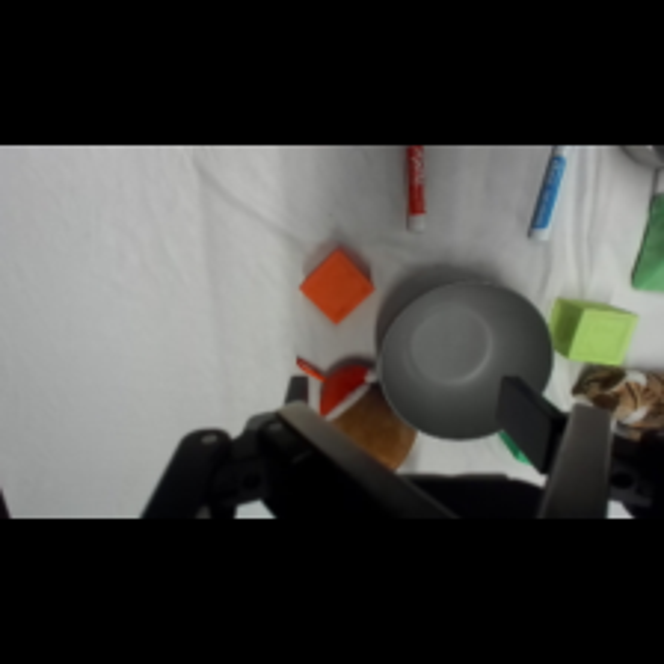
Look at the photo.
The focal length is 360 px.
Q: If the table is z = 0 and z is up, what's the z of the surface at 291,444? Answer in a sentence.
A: Relative to the table, the height of the surface at 291,444 is 329 millimetres.
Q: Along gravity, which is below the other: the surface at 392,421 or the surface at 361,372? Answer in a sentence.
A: Of the surface at 392,421 and the surface at 361,372, the surface at 361,372 is lower.
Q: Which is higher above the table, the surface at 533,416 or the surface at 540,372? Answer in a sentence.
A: Of the surface at 533,416 and the surface at 540,372, the surface at 533,416 is higher.
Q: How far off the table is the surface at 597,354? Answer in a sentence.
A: The surface at 597,354 is 44 millimetres above the table.
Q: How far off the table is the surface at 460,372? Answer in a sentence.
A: Relative to the table, the height of the surface at 460,372 is 0 millimetres.
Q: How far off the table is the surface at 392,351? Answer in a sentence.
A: The surface at 392,351 is 16 millimetres above the table.
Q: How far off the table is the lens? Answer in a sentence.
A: The camera is 413 millimetres above the table.
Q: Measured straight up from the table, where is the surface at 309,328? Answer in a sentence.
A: Measured up from the table, the surface at 309,328 is at 0 millimetres.
